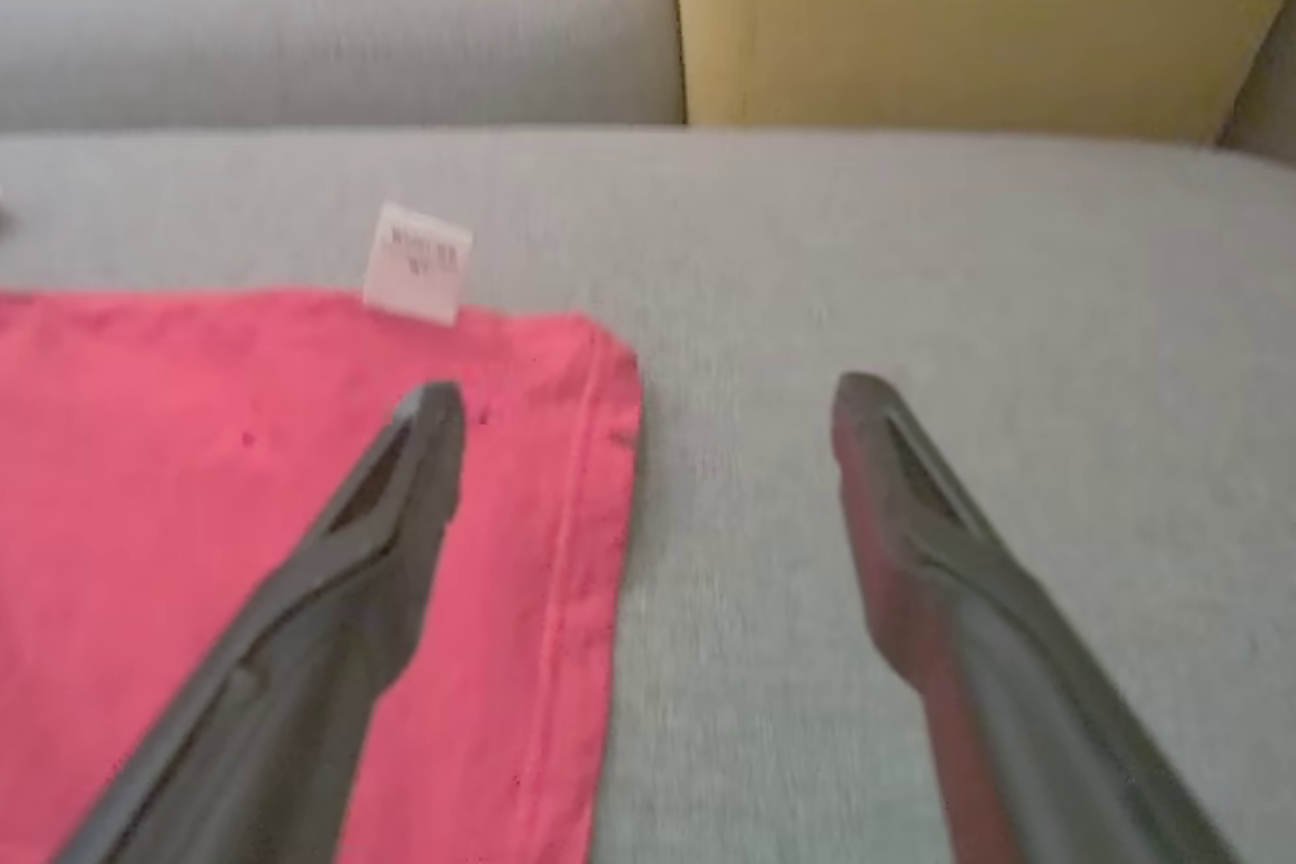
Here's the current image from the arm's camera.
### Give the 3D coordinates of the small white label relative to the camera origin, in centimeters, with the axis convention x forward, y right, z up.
(25.0, -5.8, 2.4)

